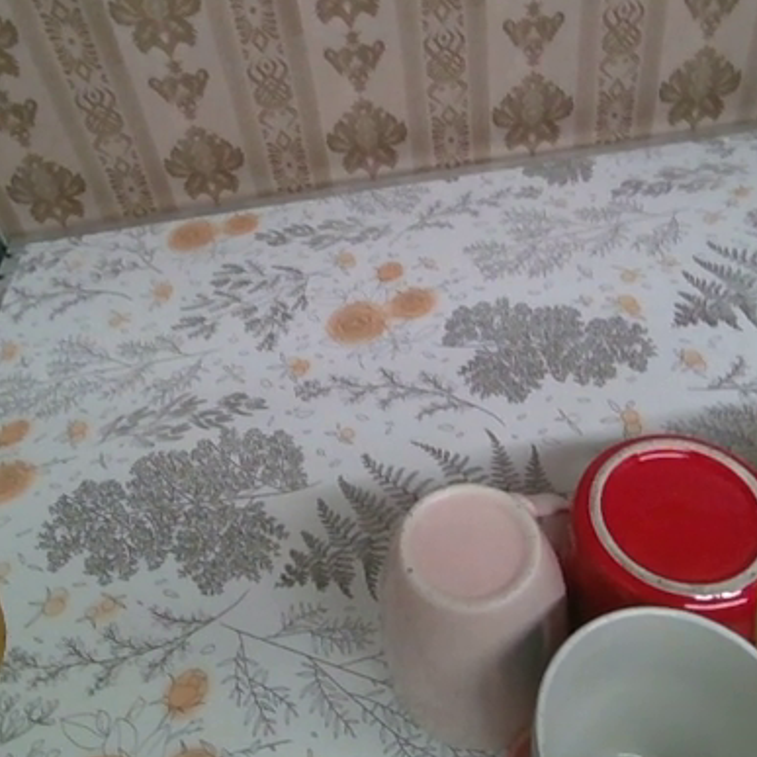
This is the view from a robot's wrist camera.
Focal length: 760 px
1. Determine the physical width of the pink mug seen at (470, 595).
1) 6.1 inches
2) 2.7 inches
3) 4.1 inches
2
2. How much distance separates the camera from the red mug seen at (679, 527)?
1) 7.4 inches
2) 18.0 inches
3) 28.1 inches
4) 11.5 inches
4
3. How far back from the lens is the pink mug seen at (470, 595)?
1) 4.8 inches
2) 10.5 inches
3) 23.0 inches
2
